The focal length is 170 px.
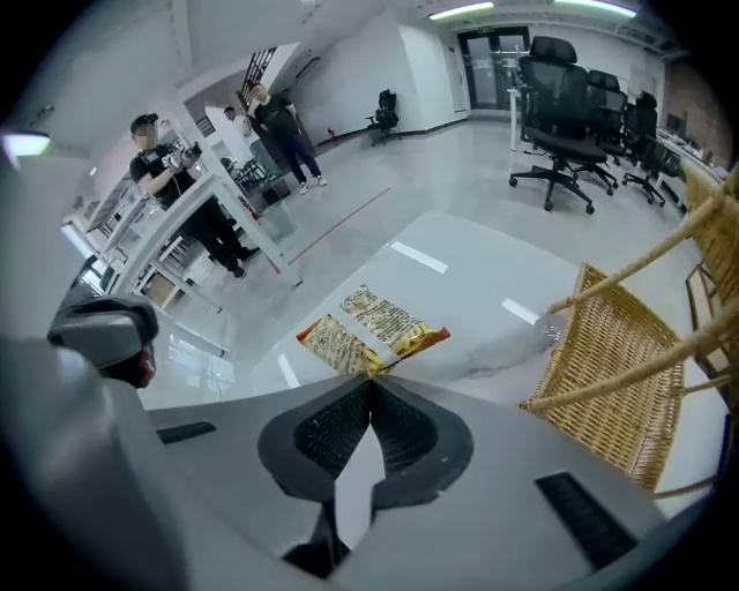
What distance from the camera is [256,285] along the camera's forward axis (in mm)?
1242

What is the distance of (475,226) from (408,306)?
208mm

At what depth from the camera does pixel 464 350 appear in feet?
0.621

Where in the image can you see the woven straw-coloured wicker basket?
(606, 369)

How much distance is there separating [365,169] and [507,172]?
68.52 inches

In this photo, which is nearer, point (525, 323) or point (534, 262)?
point (525, 323)

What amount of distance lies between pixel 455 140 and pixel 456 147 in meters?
0.505

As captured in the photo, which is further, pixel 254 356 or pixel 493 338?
pixel 254 356

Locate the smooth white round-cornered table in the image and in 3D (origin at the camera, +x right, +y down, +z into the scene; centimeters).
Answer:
(462,289), at (12.9, 0.1, 23.6)

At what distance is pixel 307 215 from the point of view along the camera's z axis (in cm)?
171.0

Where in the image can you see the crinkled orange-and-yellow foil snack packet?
(372, 323)

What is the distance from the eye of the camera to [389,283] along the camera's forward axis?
11.09 inches

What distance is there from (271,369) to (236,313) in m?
1.249

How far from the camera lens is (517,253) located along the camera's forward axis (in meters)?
0.235

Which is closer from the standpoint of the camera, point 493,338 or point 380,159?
point 493,338

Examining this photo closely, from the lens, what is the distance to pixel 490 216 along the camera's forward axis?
3.003 ft

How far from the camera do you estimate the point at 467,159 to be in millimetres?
1513

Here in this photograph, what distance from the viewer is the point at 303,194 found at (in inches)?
90.60

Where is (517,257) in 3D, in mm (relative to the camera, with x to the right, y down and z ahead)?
(233, -49, 231)

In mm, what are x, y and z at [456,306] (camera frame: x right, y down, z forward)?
(115, 25, 225)
